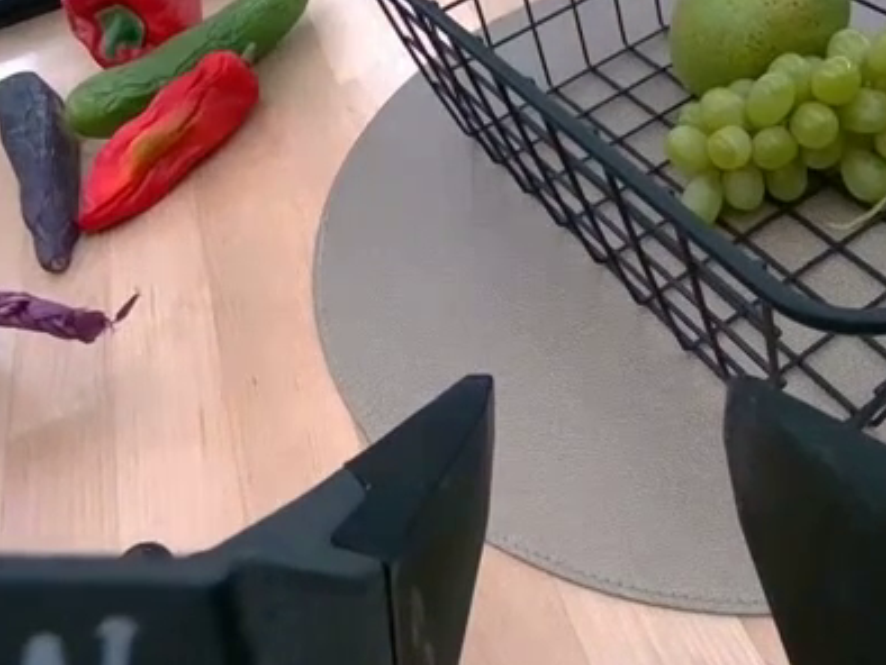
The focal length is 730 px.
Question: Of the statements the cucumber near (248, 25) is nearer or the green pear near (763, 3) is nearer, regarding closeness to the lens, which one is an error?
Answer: the cucumber is nearer

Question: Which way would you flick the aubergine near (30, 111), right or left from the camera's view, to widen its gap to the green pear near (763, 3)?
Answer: left

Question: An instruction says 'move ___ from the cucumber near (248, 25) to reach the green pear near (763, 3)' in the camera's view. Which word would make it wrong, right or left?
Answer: left

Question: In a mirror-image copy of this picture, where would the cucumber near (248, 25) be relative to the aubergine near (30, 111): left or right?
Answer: left

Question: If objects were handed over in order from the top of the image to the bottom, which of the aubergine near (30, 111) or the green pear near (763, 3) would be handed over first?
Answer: the green pear

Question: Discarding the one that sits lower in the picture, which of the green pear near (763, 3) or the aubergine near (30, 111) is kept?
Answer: the green pear

